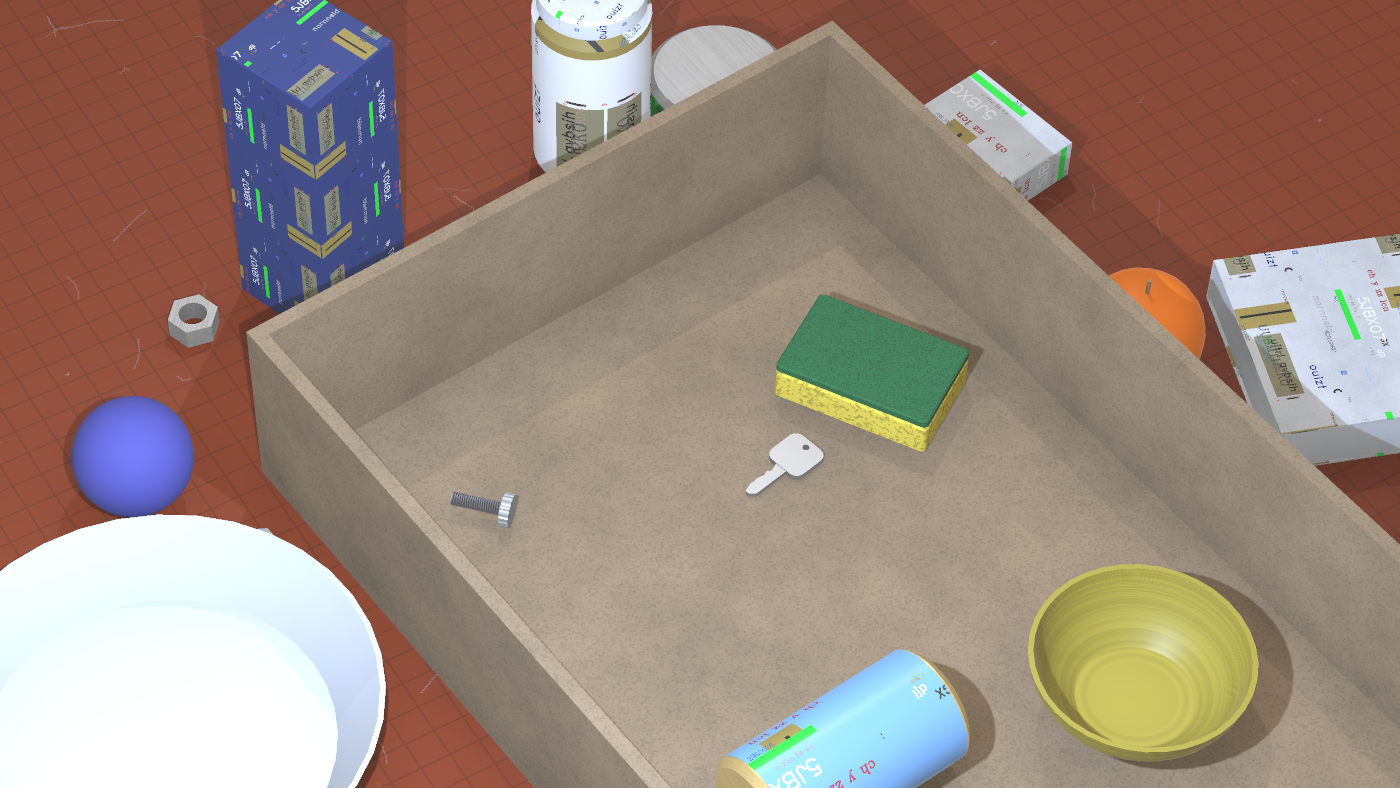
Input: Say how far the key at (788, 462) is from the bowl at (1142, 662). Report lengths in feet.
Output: 0.8 feet.
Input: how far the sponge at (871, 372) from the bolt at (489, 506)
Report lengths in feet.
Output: 0.8 feet.
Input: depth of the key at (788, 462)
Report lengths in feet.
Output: 6.8 feet.
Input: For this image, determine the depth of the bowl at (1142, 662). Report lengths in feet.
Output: 6.6 feet.
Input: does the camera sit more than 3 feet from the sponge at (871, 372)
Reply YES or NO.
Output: YES.
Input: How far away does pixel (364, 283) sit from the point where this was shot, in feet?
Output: 6.6 feet.
